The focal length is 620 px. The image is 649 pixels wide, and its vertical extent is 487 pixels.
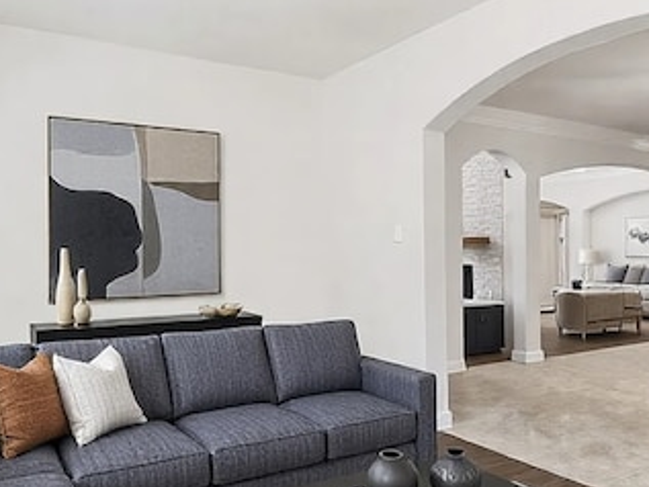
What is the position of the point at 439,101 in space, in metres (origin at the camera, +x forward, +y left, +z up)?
(4.18, -0.76, 0.95)

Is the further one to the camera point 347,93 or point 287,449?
point 347,93

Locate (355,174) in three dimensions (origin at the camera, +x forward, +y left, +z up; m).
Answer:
(5.04, -0.24, 0.55)

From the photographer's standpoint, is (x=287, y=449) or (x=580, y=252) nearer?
(x=287, y=449)

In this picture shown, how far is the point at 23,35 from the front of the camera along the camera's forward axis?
4164 millimetres

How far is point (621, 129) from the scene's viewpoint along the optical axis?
775cm

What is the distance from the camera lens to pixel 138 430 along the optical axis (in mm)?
2662

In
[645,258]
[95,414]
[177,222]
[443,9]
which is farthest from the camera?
[645,258]

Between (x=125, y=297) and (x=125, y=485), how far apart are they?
2363 mm

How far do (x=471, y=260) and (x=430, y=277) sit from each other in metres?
3.96

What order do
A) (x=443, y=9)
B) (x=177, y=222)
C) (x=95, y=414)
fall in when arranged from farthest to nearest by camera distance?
(x=177, y=222) > (x=443, y=9) > (x=95, y=414)

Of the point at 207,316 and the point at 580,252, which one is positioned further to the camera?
the point at 580,252

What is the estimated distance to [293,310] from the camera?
523cm

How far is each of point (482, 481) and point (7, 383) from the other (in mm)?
1857

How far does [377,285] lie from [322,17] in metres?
1.99

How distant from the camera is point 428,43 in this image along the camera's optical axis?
4276 millimetres

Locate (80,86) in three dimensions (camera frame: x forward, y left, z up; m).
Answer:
(4.37, 1.73, 1.11)

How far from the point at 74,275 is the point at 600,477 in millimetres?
3554

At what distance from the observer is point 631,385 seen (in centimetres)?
557

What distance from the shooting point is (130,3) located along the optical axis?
3789 millimetres

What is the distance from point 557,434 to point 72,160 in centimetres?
379

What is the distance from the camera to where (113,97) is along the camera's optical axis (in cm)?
448

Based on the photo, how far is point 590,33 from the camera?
129 inches
